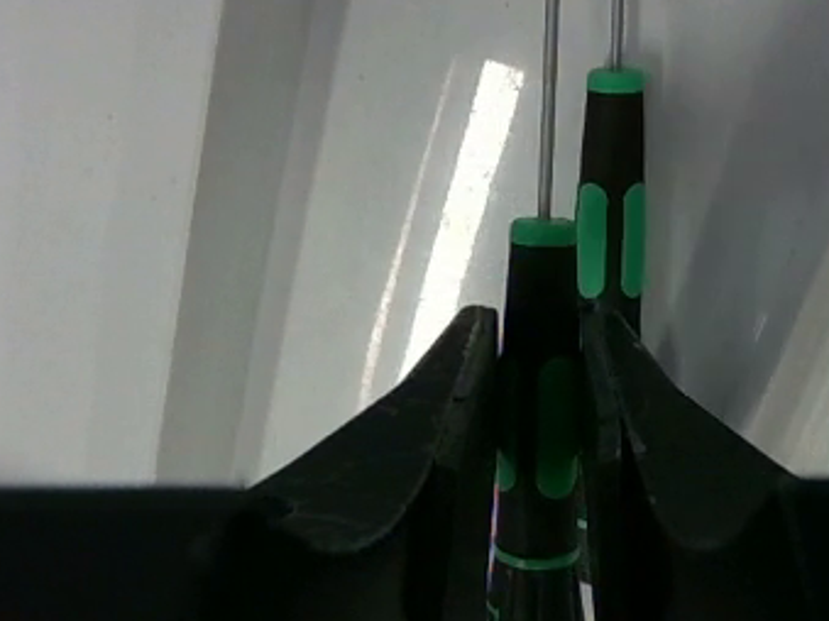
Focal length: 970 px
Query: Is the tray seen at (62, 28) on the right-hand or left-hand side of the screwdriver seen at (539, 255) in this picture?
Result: left
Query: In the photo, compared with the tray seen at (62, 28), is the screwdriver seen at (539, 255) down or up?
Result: down
